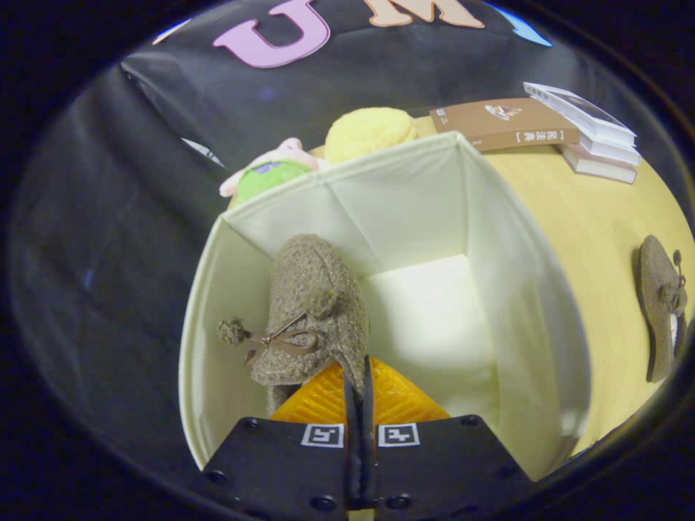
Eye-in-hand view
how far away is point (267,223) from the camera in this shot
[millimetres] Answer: 199 mm
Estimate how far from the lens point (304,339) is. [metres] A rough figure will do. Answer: 0.12 m
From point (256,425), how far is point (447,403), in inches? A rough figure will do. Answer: 8 in
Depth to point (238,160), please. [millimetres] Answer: 721 mm
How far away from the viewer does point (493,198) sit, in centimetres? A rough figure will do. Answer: 11 cm
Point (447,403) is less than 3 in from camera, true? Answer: No
